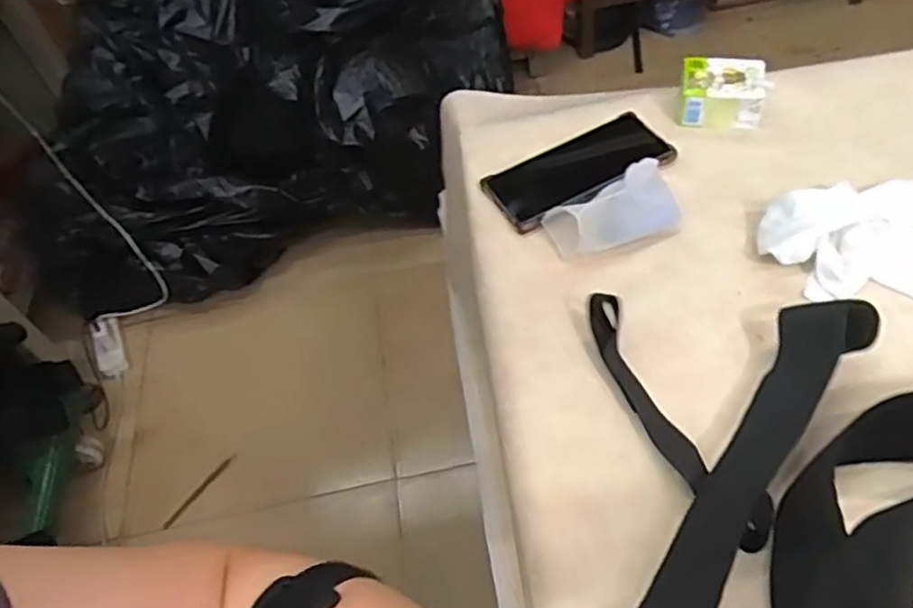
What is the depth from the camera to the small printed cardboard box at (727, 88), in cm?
65.5
